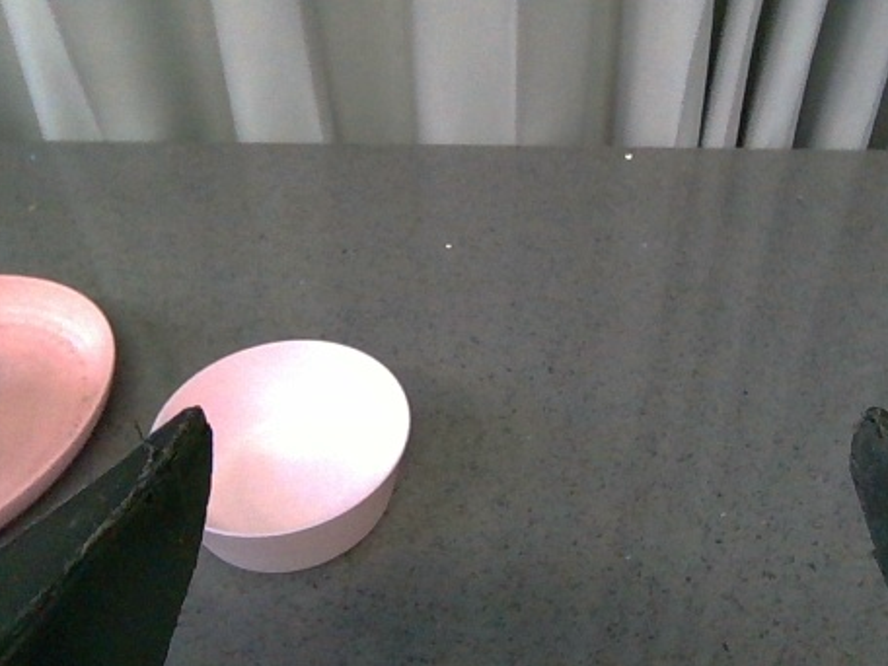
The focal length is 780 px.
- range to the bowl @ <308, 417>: 41.8 cm
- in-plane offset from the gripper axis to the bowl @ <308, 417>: left 9.5 cm, down 21.5 cm
